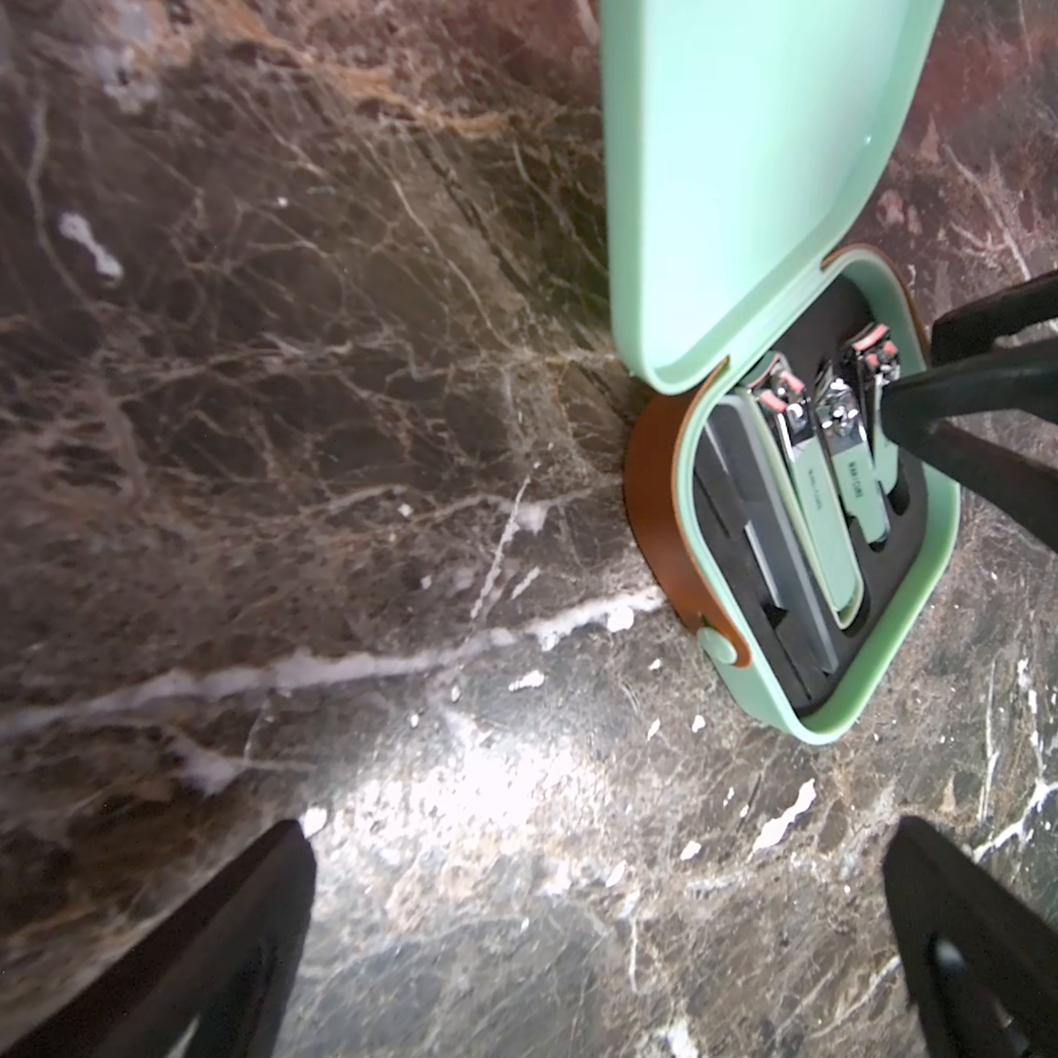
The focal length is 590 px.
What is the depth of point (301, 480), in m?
0.10
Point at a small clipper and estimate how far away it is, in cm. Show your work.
Position in the image: (835, 398)
Endpoints: (826, 364), (871, 543)
Size in the image = √((871 − 826)² + (543 − 364)²) = 185 px
Physical size ≈ 5.3 cm
Distance from the camera = focal length × physical size / size in the image = 590 × 5.3 / 185 = 16.9 cm
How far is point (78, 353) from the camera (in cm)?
8.8
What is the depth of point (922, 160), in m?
0.21
